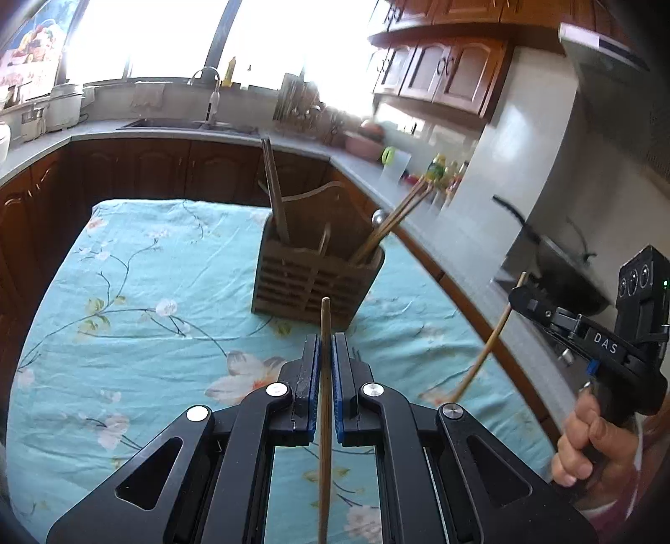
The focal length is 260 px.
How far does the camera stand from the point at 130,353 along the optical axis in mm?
227

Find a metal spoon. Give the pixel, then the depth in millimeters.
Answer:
(379, 218), 353 millimeters

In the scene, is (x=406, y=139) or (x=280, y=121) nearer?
(x=280, y=121)

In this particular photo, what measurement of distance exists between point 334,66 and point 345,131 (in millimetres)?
607

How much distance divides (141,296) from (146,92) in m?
1.640

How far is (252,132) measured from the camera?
4.120ft

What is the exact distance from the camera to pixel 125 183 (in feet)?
3.132

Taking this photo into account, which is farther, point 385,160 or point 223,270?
point 385,160

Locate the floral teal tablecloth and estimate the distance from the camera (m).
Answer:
[146,301], 0.291 m

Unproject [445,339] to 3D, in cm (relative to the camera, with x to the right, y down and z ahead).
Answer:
(22.5, 11.8, 42.8)

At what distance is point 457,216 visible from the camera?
91.6 centimetres

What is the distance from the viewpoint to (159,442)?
2.03 inches

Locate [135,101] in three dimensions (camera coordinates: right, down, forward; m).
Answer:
(-1.194, -1.112, 1.033)

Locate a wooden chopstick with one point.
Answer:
[324, 401]

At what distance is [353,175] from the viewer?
40.87 inches

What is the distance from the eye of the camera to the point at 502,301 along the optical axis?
52.6cm

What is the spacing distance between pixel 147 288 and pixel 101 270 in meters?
0.099

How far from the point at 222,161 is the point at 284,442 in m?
1.281

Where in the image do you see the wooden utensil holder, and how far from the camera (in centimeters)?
(314, 285), 32.5 centimeters

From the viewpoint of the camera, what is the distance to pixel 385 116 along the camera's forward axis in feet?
5.565

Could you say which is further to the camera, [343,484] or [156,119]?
[156,119]
